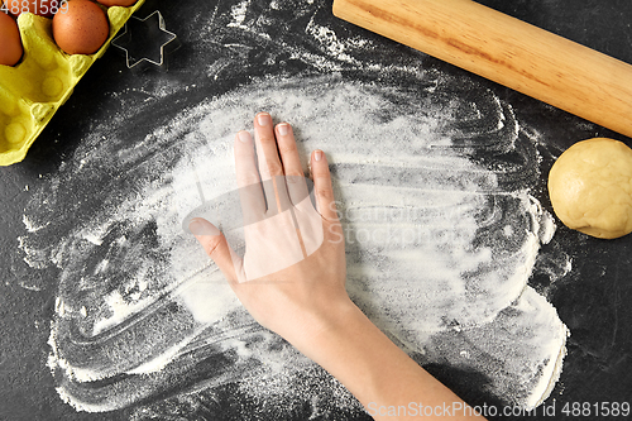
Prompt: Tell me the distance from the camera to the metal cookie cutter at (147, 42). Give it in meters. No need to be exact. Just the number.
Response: 0.33

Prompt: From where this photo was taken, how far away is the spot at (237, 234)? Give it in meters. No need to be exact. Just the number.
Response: 0.33

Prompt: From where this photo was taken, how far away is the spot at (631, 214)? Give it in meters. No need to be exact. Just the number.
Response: 0.30

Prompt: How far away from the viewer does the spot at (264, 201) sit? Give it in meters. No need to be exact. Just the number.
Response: 0.33

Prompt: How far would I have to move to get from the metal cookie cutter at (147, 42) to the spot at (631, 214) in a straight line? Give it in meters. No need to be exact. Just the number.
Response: 0.36

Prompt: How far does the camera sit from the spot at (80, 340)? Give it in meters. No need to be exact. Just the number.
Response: 0.33

